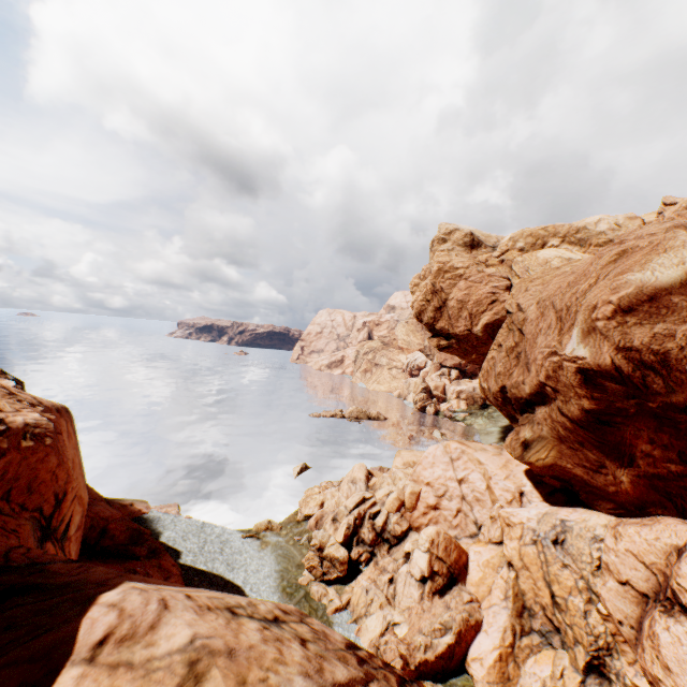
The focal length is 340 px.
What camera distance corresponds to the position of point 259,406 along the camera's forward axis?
3054 inches

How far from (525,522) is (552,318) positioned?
1343 centimetres

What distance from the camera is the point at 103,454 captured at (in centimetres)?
4550

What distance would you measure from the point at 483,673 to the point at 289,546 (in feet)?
54.1

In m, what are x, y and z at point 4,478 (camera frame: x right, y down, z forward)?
(-9.97, 3.96, 10.11)

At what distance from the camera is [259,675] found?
14.2 ft

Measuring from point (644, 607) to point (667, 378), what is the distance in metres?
11.1

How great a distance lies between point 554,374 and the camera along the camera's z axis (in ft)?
59.9

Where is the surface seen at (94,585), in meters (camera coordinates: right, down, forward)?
(-4.12, 4.01, 5.70)

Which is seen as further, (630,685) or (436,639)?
(436,639)

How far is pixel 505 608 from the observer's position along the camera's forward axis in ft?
69.7

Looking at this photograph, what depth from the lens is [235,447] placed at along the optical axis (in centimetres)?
5259

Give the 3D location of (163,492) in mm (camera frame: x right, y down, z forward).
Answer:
(-19776, 16352, 37781)

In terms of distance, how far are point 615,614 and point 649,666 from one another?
314 centimetres

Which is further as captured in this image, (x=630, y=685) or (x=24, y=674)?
(x=630, y=685)

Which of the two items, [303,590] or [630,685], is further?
[303,590]

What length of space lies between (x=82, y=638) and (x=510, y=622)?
82.0 feet

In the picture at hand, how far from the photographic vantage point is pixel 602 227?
5331 cm

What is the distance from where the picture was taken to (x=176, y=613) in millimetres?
4773

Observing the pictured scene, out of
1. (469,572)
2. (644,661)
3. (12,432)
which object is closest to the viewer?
(12,432)

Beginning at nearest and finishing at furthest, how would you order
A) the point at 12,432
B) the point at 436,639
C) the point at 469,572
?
the point at 12,432 < the point at 436,639 < the point at 469,572

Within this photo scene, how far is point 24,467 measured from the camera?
10.6 m

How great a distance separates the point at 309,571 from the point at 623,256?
93.2ft
